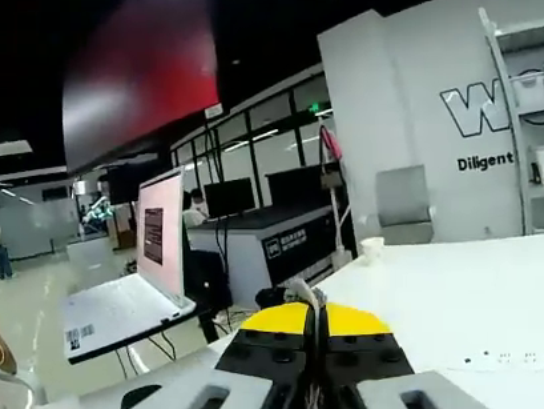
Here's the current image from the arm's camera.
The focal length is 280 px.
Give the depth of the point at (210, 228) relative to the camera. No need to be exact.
2637 mm

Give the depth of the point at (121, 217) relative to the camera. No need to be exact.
4581 mm

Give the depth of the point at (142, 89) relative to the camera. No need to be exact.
431 mm

